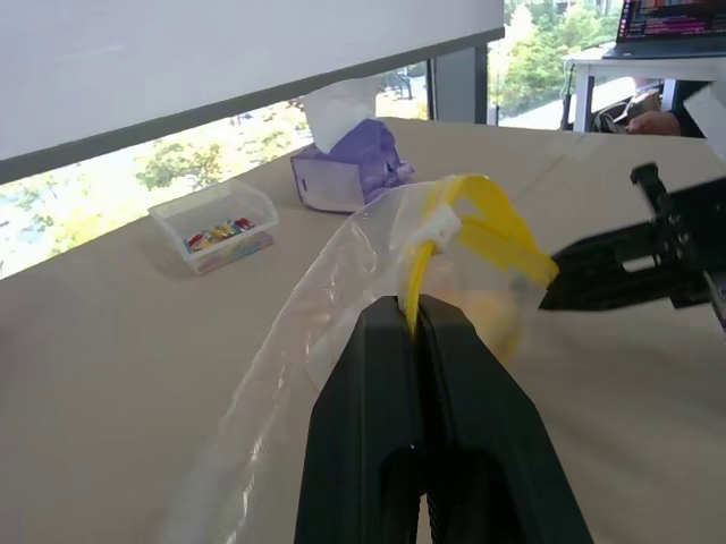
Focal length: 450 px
Input: Determine the distance from the spot at (424, 40) to the spot at (41, 50). Give it in centimeters. Answer in JSON.
Output: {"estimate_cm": 75.4}
Input: Determine the distance from the spot at (133, 224) to the spot at (262, 75). Give it in centimeters. Answer in JSON.
Output: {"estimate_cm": 38.5}
Input: Determine the distance from the spot at (75, 116) to the spot at (99, 124). Give it in centimeters. Answer in JSON.
Output: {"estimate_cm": 3.0}
Input: The spot at (133, 224) or the spot at (424, 229): which one is farther away from the camera? Answer in JSON.
Output: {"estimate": "spot at (133, 224)"}
Input: What's the distance to the spot at (99, 124) from the camera position? Give it in centimeters. Answer in JSON.
Output: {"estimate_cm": 62.8}
